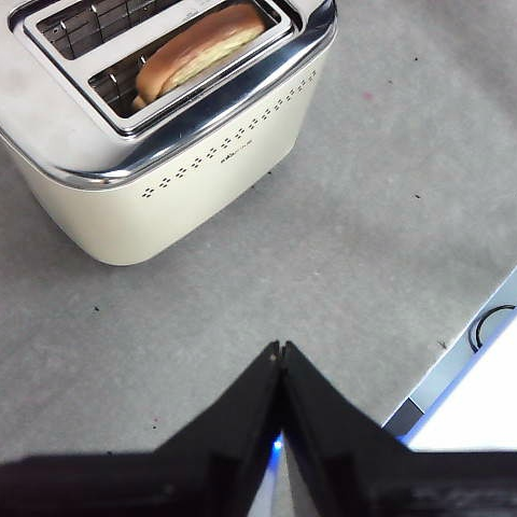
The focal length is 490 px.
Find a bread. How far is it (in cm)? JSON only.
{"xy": [196, 46], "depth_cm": 31.7}
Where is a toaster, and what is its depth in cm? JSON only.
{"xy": [144, 183], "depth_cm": 30.8}
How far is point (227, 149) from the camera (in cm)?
36.0
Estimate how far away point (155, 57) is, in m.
0.31
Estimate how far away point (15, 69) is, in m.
0.30
